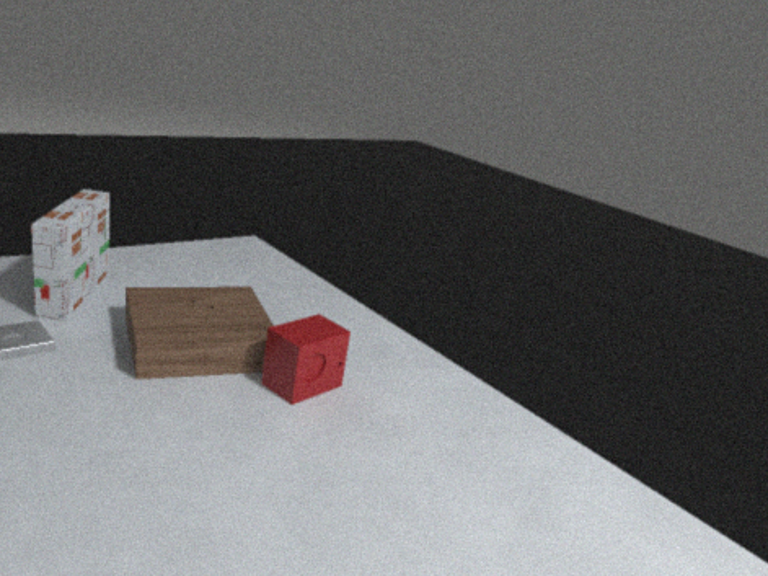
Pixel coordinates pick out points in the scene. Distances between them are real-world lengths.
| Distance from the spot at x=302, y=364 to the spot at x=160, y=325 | 15.0 cm |
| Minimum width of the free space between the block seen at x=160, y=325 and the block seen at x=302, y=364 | 0.9 cm |
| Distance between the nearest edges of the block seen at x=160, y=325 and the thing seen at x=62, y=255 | 5.3 cm |
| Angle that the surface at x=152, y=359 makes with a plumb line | 0° |
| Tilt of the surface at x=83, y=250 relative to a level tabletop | 90° |
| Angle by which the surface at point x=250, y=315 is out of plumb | 90° |
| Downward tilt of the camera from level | 21° |
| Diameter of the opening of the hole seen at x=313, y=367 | 3.0 cm |
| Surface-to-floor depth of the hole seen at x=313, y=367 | 0.3 cm |
